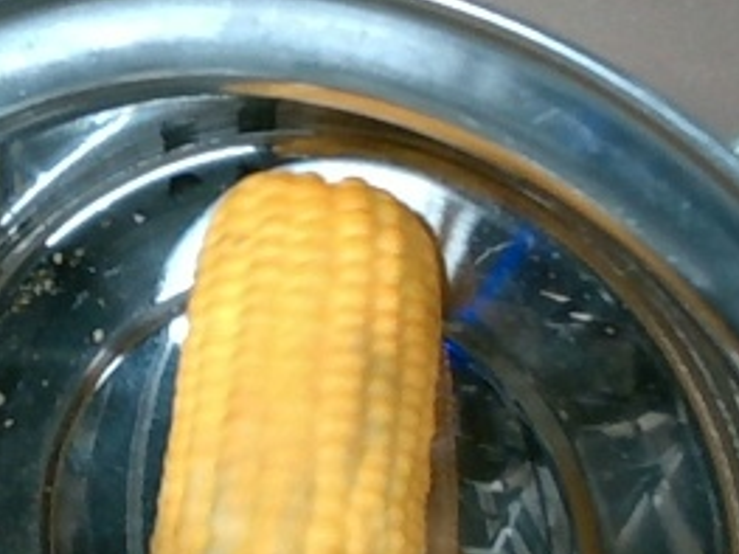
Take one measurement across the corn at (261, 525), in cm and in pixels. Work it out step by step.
Physical size ≈ 4.4 cm
Edge pixels: (158, 511), (422, 548)
Size in the image = √((422 − 158)² + (548 − 511)²) = 267 px
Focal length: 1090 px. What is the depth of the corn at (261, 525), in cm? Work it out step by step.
Distance = focal length × physical size / size in the image = 1090 × 4.4 / 267 = 18.0 cm
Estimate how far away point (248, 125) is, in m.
0.204
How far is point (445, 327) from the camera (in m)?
0.204
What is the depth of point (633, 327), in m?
0.199
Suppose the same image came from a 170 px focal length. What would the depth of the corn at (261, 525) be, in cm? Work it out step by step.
Distance = focal length × physical size / size in the image = 170 × 4.4 / 267 = 2.8 cm
